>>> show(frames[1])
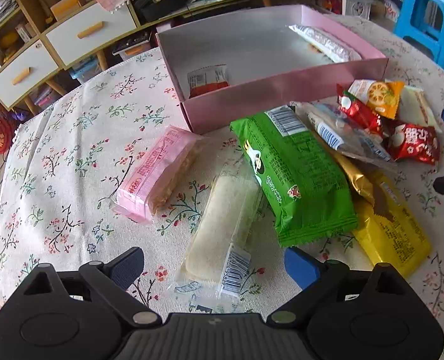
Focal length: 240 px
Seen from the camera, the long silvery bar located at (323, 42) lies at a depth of 25.8 cm.
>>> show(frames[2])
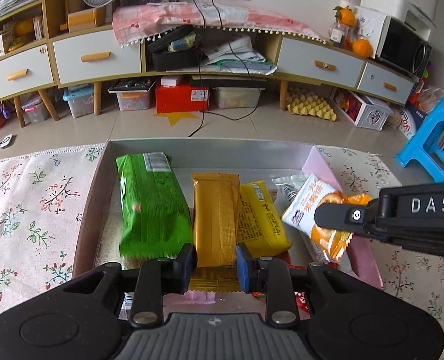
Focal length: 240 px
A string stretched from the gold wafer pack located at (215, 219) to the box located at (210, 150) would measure 14.1 cm.
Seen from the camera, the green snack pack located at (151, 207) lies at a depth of 15.6 cm.
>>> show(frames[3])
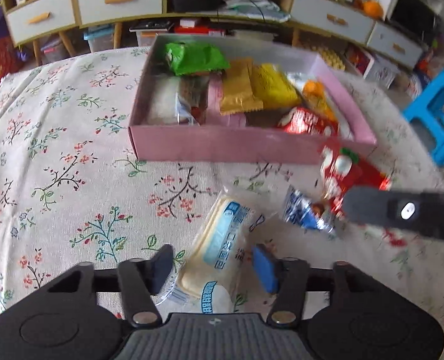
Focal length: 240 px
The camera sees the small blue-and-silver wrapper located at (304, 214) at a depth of 19.3 cm.
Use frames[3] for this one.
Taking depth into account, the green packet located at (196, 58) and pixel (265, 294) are 23.3 cm apart.
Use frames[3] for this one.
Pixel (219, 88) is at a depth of 24.0 cm.
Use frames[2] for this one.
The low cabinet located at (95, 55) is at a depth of 72.0 cm.
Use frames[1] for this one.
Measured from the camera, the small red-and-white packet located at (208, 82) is 24.9 cm away.
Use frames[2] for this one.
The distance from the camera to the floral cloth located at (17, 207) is 20.4 cm.
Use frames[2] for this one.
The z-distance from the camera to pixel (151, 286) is 7.4 cm.
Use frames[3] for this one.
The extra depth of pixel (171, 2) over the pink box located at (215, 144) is 56.4 cm.
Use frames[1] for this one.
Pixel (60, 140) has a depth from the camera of 27.6 cm.
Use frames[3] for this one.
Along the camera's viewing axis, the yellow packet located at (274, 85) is 24.4 cm out.
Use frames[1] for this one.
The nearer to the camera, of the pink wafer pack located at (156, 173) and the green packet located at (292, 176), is the green packet.
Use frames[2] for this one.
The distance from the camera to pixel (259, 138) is 93.1 cm.
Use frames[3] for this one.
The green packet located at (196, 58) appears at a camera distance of 22.4 cm.
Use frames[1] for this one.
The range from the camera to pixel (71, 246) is 18.7 cm.
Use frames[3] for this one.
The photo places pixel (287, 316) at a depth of 5.9 cm.
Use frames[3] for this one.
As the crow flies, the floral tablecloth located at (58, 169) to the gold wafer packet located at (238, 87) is 19.9 cm.
